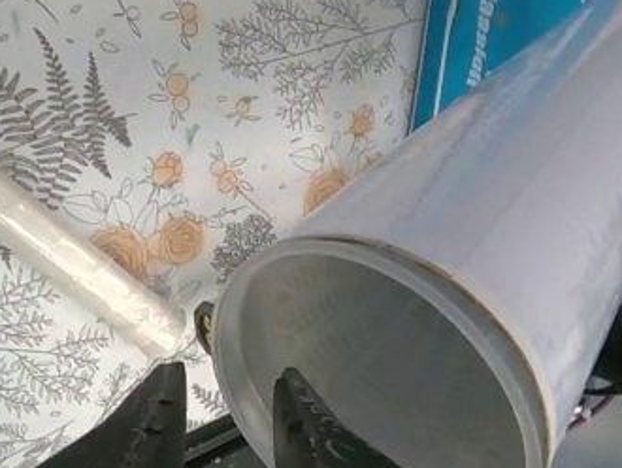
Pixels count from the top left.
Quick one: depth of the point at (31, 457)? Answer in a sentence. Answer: The point at (31, 457) sits about 36.2 centimetres away.
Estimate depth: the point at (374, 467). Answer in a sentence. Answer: It's roughly 9.1 centimetres from the lens.
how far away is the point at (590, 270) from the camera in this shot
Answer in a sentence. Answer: That's 16.1 centimetres.
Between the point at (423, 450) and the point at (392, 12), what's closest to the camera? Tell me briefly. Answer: Going with the point at (423, 450).
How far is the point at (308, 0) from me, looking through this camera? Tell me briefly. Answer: Close to 42.6 centimetres.
